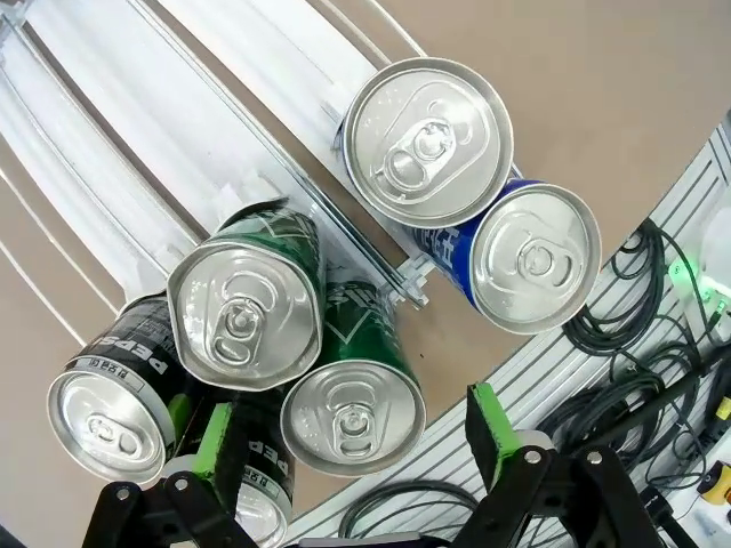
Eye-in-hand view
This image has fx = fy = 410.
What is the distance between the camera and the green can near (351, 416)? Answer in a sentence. The photo places the green can near (351, 416) at a depth of 0.135 m.
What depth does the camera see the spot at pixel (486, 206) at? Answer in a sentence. The spot at pixel (486, 206) sits 0.118 m from the camera.
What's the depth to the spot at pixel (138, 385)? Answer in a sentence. The photo places the spot at pixel (138, 385) at a depth of 0.126 m.
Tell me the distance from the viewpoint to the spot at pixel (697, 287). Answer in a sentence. The distance between the camera and the spot at pixel (697, 287) comes out to 0.405 m.
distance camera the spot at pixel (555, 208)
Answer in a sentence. Relative to the camera, the spot at pixel (555, 208) sits at a depth of 0.125 m.
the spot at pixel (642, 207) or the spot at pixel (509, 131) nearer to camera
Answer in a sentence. Checking the spot at pixel (642, 207) against the spot at pixel (509, 131), the one with less depth is the spot at pixel (509, 131).
